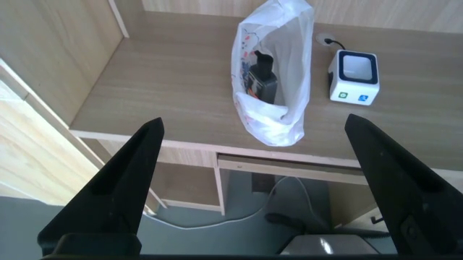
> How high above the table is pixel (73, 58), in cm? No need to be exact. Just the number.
9
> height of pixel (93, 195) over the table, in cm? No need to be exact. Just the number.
36
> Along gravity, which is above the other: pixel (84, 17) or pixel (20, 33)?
pixel (20, 33)
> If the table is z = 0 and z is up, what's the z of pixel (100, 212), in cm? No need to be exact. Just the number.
36
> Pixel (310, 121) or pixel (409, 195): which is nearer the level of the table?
pixel (310, 121)
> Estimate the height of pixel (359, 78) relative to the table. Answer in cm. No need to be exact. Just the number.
6
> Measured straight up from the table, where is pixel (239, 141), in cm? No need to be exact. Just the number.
0
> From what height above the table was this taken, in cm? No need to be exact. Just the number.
44
